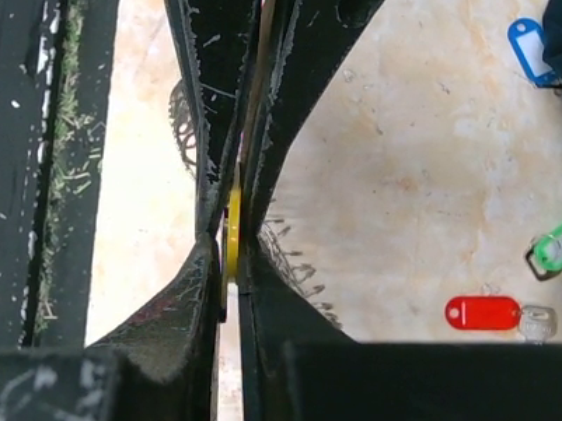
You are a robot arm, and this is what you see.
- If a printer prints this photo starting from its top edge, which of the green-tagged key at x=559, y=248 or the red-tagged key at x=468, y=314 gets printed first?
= the green-tagged key
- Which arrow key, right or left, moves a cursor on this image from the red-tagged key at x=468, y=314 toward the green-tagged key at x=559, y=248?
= right
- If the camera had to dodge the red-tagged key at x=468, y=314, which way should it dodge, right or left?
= left
